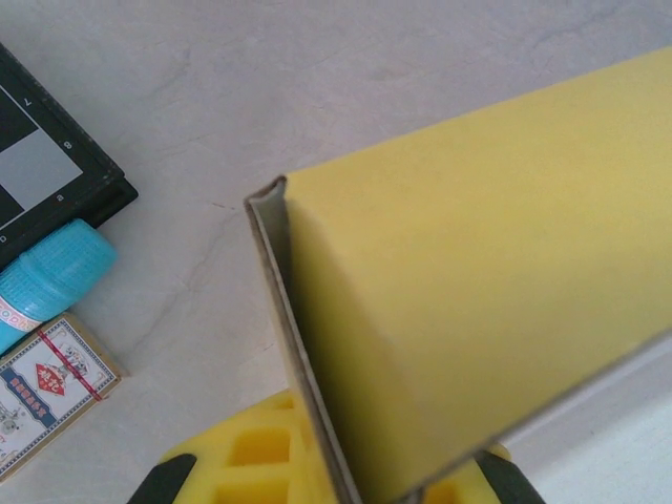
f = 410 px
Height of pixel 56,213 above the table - 4.1 cm
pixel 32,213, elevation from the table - 4.1 cm
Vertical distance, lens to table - 31.6 cm
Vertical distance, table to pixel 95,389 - 1.9 cm
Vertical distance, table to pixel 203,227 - 0.0 cm
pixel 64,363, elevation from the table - 1.9 cm
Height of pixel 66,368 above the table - 1.9 cm
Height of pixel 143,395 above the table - 0.0 cm
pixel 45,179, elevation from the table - 4.1 cm
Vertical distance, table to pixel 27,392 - 1.9 cm
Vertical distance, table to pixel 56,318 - 1.8 cm
